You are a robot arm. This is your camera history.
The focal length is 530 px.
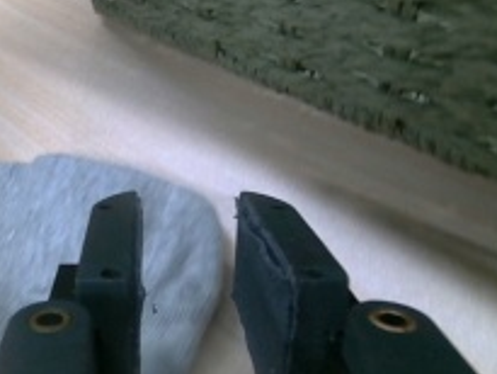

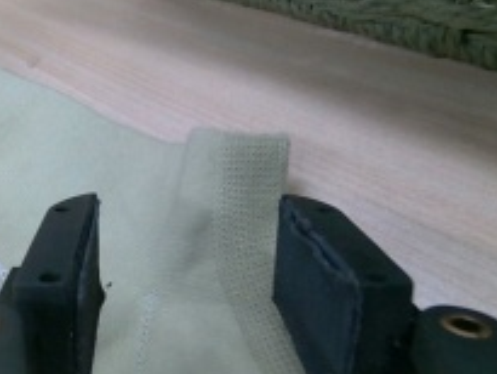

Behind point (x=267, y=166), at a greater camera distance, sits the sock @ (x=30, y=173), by 4.5 centimeters.
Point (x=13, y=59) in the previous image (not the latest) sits 19.2 centimeters from the camera.
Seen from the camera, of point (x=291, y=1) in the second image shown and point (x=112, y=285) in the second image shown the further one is point (x=291, y=1) in the second image shown.
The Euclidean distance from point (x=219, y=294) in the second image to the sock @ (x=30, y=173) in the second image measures 8.6 centimeters.
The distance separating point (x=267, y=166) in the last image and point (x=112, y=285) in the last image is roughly 4.8 centimeters.
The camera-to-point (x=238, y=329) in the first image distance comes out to 11.3 centimeters.
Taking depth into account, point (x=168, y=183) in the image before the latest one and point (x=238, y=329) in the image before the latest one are 4.7 centimeters apart.
